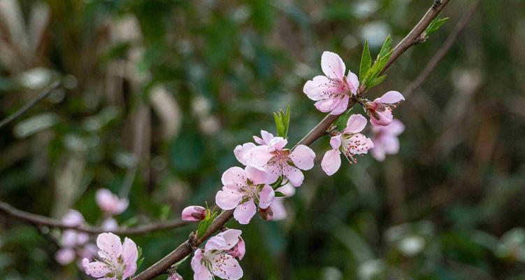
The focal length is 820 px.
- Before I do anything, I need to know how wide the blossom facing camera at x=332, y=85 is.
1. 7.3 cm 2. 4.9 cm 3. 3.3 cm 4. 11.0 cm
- 3
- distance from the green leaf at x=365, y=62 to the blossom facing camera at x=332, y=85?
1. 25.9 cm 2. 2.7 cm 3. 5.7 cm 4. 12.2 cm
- 2
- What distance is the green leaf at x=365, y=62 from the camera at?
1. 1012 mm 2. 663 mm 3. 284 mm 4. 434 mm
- 4
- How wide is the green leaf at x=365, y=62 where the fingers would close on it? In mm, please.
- 6 mm
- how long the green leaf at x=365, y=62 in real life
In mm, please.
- 22 mm
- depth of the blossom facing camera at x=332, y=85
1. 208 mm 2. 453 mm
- 2
